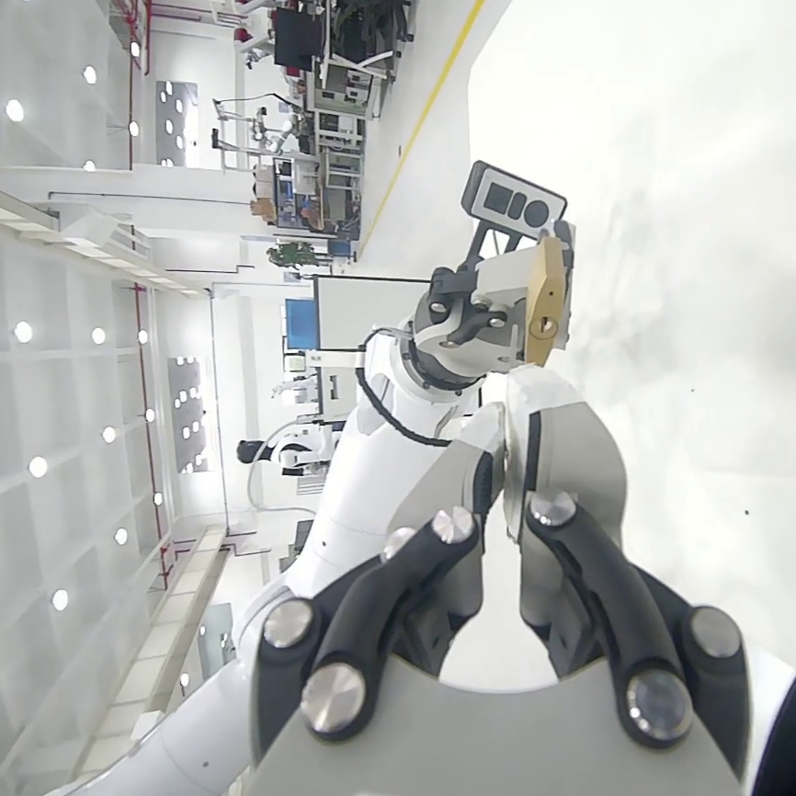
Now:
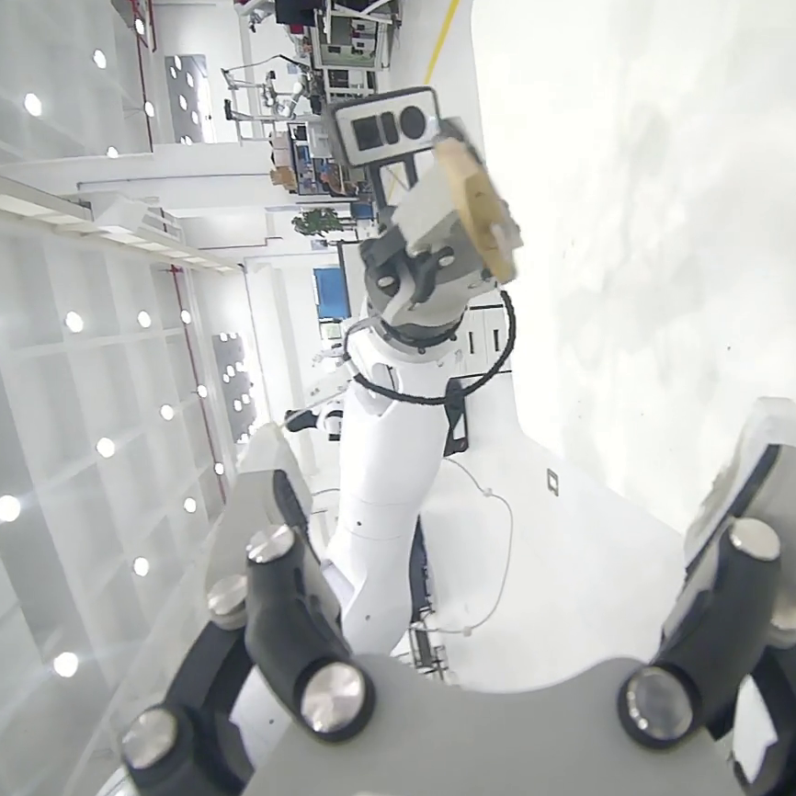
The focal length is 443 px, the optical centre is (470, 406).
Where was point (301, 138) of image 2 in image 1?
[285, 173]
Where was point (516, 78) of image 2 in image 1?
[506, 141]
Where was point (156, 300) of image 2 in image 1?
[114, 317]
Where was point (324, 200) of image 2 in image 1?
[301, 235]
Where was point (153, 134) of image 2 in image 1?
[135, 153]
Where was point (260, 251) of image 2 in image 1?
[230, 278]
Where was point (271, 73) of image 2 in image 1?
[262, 110]
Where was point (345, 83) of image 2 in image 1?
[334, 127]
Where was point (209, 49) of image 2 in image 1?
[202, 79]
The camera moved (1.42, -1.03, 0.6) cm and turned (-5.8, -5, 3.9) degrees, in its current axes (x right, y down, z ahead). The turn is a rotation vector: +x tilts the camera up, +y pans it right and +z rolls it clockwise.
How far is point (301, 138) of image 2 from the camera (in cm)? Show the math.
Same point in image 1: (285, 173)
Lens distortion: too large to triangulate
Depth ≈ 543.4 cm
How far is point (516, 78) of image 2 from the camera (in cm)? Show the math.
Same point in image 1: (506, 141)
Lens distortion: too large to triangulate
Depth ≈ 49.5 cm
